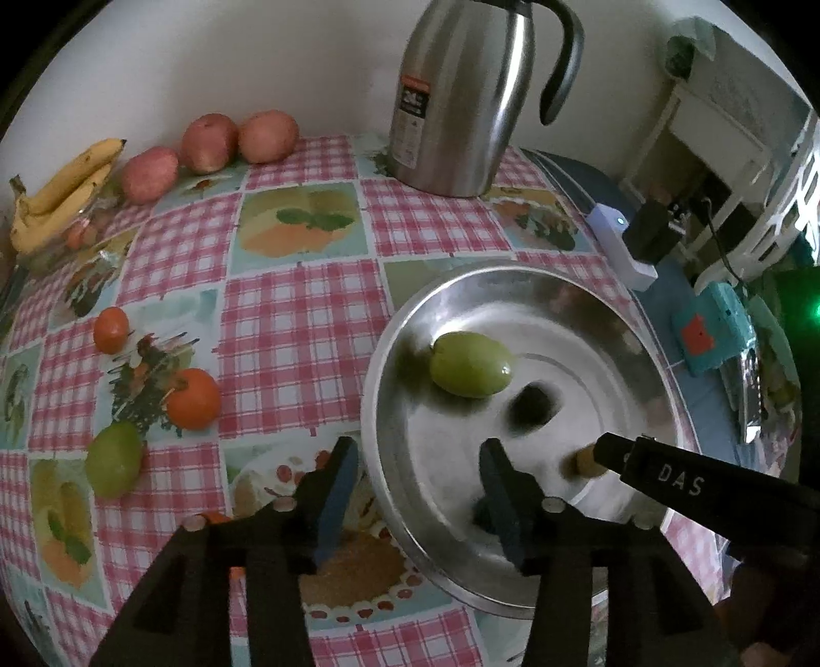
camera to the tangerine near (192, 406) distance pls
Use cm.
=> 13.9 centimeters
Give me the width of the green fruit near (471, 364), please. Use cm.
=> 4.7 centimeters
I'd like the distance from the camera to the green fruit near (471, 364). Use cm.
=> 17.0 centimeters
